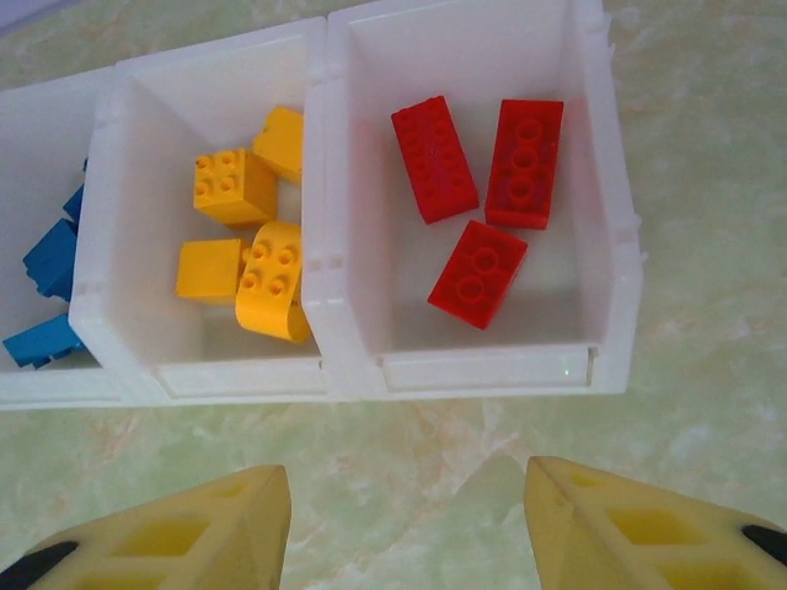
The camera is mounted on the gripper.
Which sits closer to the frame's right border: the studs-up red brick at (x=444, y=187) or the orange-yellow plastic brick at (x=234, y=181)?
the studs-up red brick
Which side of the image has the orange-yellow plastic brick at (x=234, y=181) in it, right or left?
left
